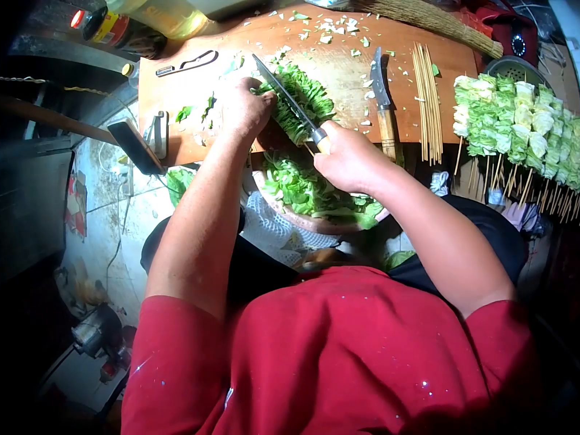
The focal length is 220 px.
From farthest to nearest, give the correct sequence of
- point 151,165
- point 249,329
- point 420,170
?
point 420,170 → point 151,165 → point 249,329

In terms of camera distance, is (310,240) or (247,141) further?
(310,240)

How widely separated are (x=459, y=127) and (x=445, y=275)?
29.5 cm

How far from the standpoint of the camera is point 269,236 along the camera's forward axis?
0.607m

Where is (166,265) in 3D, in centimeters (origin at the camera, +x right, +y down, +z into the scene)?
(-12.1, 4.7, 18.9)

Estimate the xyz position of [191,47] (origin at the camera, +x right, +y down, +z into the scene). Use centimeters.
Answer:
(-22.6, -36.0, 34.2)

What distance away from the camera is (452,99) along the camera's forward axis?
0.989ft

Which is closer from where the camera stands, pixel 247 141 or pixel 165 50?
pixel 247 141

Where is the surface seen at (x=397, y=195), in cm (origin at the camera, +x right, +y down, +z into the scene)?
(11.5, -2.3, 21.8)

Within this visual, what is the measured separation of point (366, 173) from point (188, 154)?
367 mm

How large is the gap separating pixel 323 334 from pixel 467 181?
1.829 feet

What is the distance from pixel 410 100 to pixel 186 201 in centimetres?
40.0

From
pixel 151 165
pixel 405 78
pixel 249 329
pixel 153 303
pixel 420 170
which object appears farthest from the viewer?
pixel 420 170

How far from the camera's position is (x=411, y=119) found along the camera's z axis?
33.9 centimetres

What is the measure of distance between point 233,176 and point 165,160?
289 millimetres

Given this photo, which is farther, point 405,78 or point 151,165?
point 151,165

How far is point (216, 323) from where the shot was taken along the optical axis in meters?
0.200

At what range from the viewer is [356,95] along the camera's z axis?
0.342m

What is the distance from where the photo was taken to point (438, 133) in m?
0.333

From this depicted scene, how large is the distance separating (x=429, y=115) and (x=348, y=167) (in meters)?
0.249

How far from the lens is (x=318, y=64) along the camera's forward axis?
33.2 centimetres

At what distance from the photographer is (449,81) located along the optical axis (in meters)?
0.291

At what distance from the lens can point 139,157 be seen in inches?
17.22
